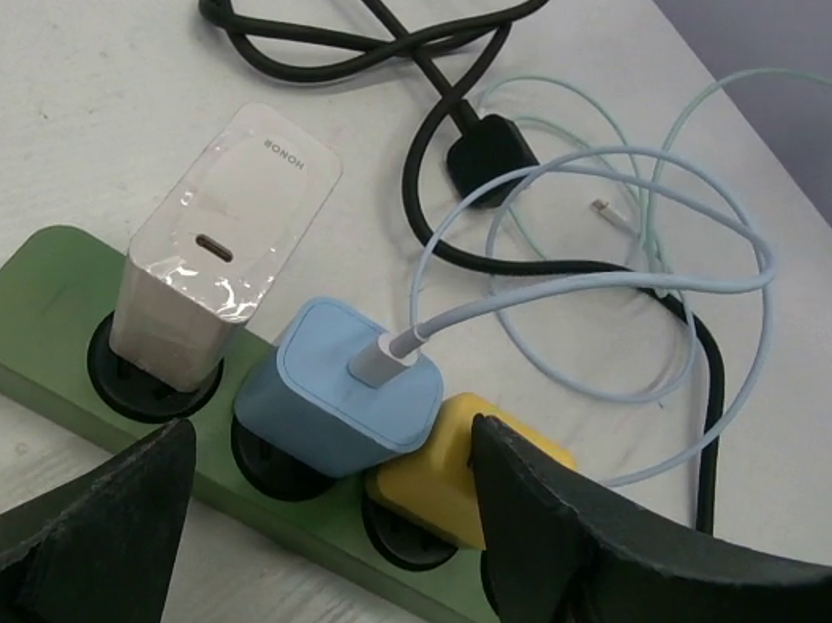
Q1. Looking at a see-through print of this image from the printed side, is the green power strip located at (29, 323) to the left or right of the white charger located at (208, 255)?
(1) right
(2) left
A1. 2

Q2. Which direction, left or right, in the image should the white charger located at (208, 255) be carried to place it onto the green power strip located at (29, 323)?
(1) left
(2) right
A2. 1

